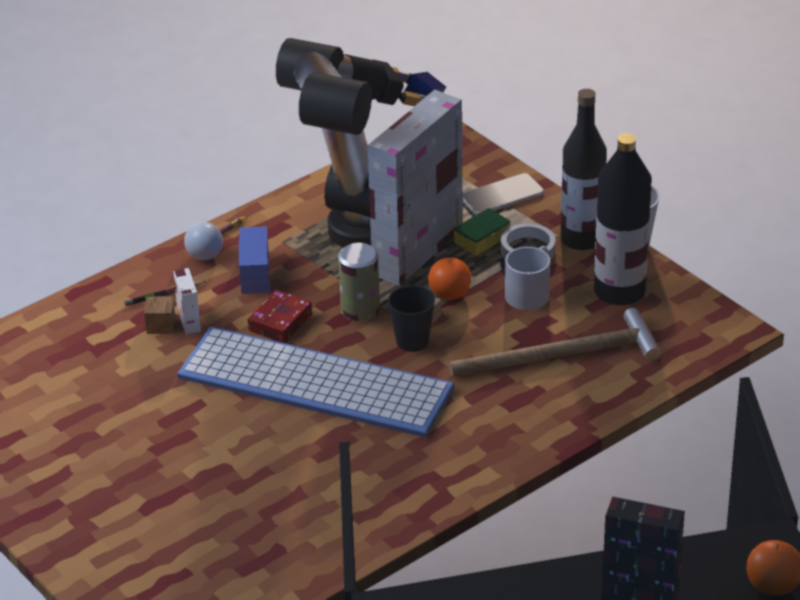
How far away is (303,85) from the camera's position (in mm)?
3798

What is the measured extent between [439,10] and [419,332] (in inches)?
91.75

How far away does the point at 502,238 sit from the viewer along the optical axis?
4.023 m

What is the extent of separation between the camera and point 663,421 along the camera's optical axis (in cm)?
470.2

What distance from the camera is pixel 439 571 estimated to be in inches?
172.41

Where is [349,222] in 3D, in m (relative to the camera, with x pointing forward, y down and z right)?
(4.039, -0.135, -0.088)

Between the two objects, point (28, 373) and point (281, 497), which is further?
point (28, 373)

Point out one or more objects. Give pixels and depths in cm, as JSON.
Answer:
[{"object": "phone", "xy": [502, 193], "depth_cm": 415.5}, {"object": "mug", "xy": [527, 277], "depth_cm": 386.2}]

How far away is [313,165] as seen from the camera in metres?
5.444

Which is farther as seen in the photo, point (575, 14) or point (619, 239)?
point (575, 14)

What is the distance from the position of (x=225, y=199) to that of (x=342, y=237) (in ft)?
4.434

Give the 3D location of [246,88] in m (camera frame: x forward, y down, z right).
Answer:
(5.711, -0.522, -0.379)

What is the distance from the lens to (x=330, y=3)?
19.753 ft

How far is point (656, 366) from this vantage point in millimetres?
3781

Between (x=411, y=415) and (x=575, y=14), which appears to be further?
(x=575, y=14)

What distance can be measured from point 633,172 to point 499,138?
1769mm

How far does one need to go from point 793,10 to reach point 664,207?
0.942m

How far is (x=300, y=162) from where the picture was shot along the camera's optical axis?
214.74 inches
